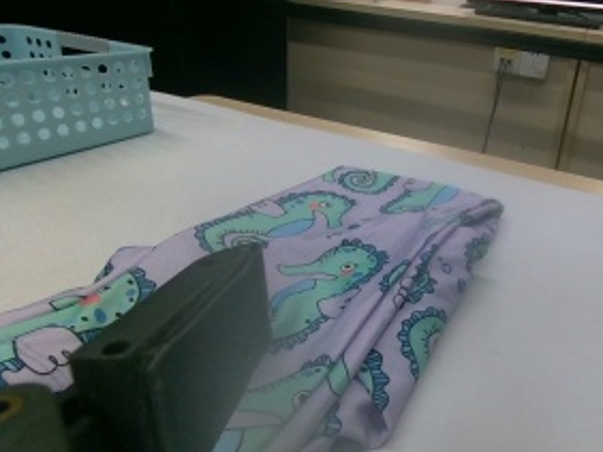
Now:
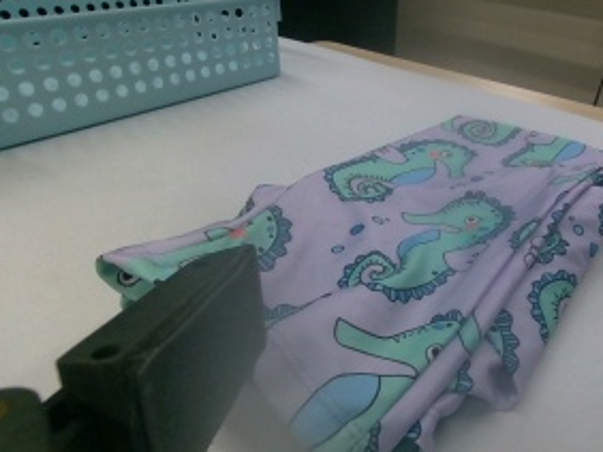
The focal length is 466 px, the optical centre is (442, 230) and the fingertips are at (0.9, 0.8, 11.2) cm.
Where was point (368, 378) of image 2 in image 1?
[231, 432]
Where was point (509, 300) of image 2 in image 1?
[379, 341]
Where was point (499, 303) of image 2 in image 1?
[368, 344]
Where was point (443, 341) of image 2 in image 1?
[311, 387]
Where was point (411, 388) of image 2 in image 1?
[277, 437]
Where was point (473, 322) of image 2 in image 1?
[342, 365]
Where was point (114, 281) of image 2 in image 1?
out of view
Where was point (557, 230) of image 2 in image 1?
[425, 270]
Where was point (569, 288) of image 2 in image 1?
[439, 323]
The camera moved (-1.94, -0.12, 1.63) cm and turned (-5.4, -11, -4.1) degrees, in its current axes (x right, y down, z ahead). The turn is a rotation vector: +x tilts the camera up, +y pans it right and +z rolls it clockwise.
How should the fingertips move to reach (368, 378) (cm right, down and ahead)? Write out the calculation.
In image 1: (231, 432)
Lens distortion: small
Corrected for the turn = (231, 432) rotated by (5.4, 11, 4.1) degrees = (325, 360)
Disparity in x = 325 − 368 = -43 px
Pixels from centre = 325 − 442 = -117 px
Depth = (focal length × move right − pixels from centre × move ahead) / disparity = (466 × (-1.94) − (-117) × 1.63) / (-43) = (-904.04 − (-190.71)) / (-43) = -713.33 / (-43) = 16.6 cm
Right of the camera = (x − centre x) × depth / focal length = (368 − 442) × 16.6 / 466 = -2.6 cm
Down from the camera = (y − centre y) × depth / focal length = (378 − 230) × 16.6 / 466 = 5.3 cm
Offset = (right, down, depth) − fingertips = (-2.6, 5.3, 16.6) − (0.9, 0.8, 11.2) = (-3.5, 4.5, 5.4) cm
Between the fingers? no
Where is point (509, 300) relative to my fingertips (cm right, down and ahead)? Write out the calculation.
In image 1: (379, 341)
Lens distortion: small
Corrected for the turn = (379, 341) rotated by (5.4, 11, 4.1) degrees = (463, 293)
Disparity in x = 463 − 509 = -46 px
Pixels from centre = 463 − 442 = 21 px
Depth = (focal length × move right − pixels from centre × move ahead) / disparity = (466 × (-1.94) − 21 × 1.63) / (-46) = (-904.04 − 34.23) / (-46) = -938.27 / (-46) = 20.4 cm
Right of the camera = (x − centre x) × depth / focal length = (509 − 442) × 20.4 / 466 = 2.9 cm
Down from the camera = (y − centre y) × depth / focal length = (300 − 230) × 20.4 / 466 = 3.1 cm
Offset = (right, down, depth) − fingertips = (2.9, 3.1, 20.4) − (0.9, 0.8, 11.2) = (2.0, 2.3, 9.2) cm
Between the fingers? no
